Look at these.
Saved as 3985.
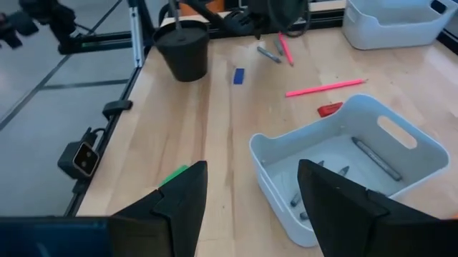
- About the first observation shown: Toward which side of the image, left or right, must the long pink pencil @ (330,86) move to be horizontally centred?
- Left.
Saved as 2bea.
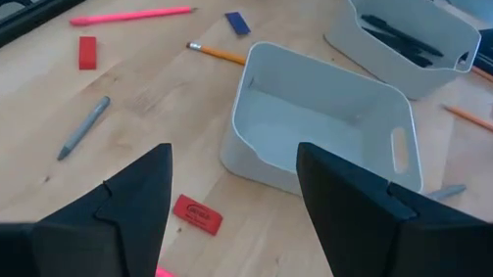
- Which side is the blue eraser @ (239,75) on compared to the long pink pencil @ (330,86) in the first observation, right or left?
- Left.
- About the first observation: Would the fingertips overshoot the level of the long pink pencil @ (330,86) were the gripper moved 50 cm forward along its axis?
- Yep.
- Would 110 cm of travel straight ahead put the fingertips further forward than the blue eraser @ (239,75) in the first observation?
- Yep.
